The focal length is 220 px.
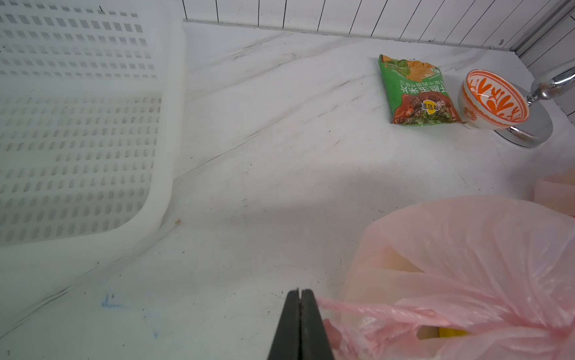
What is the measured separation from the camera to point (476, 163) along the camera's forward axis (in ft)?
1.201

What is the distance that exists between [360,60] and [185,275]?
43.5cm

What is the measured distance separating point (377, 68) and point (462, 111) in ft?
0.545

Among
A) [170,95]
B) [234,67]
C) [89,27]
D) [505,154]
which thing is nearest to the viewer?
[170,95]

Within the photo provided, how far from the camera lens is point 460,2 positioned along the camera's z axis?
0.462 metres

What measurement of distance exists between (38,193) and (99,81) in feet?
0.472

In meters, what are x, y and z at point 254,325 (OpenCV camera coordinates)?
(-0.032, 0.131, 0.219)

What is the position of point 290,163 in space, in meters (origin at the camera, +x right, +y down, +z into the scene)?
(0.005, -0.021, 0.299)

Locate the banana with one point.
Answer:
(452, 332)

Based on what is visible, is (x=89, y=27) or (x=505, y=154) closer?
(x=89, y=27)

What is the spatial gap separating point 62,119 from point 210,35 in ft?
0.766

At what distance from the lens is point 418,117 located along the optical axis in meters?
0.357

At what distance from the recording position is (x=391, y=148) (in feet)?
1.124

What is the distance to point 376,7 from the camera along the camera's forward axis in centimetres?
45.4

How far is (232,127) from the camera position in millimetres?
305

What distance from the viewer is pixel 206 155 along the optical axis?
281 millimetres

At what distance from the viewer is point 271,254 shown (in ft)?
0.814

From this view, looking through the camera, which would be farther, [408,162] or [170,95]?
[408,162]
